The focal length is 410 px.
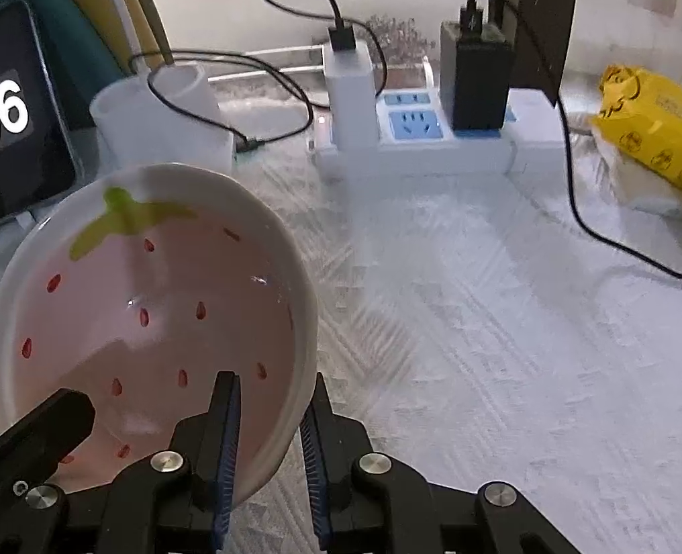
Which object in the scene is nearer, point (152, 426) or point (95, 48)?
point (152, 426)

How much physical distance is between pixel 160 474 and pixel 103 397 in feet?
0.314

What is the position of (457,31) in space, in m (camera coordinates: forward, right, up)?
(0.215, 0.078, 0.147)

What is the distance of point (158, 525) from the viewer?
59mm

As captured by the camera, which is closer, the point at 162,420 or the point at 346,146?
the point at 162,420

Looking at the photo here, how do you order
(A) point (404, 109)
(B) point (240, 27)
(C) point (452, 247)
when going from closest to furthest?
(C) point (452, 247), (A) point (404, 109), (B) point (240, 27)

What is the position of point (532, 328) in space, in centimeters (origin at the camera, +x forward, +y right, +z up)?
(20.8, 10.6, -2.8)

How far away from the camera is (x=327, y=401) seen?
0.103 metres

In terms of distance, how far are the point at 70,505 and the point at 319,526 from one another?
0.164 feet

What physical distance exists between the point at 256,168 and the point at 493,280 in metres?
0.180

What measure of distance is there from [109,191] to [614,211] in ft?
0.996

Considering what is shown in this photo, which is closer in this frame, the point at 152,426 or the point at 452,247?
the point at 152,426

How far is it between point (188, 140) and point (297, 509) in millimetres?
239

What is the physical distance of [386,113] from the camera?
0.276 metres

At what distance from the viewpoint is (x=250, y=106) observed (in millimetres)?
319

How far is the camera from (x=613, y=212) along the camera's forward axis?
245 millimetres

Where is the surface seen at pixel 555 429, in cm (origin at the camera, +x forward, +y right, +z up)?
(17.8, 11.1, -7.4)

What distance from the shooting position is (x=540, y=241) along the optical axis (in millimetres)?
239

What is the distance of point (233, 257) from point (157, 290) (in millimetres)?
41

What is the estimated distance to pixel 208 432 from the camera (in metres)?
0.086

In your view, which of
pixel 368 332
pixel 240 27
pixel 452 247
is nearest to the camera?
pixel 368 332

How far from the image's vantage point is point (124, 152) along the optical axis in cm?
26.1

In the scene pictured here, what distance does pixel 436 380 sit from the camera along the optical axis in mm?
198
